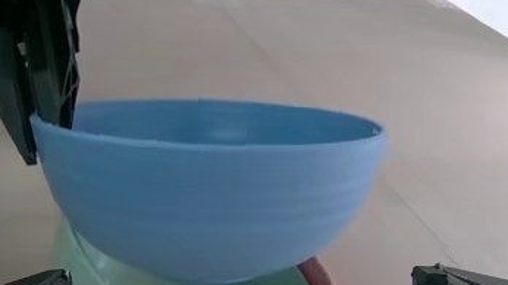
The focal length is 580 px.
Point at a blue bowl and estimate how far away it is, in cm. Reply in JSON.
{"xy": [196, 191], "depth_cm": 17.4}
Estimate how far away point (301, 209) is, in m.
0.18
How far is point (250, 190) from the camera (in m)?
0.17
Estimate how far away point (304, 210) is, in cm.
18.6
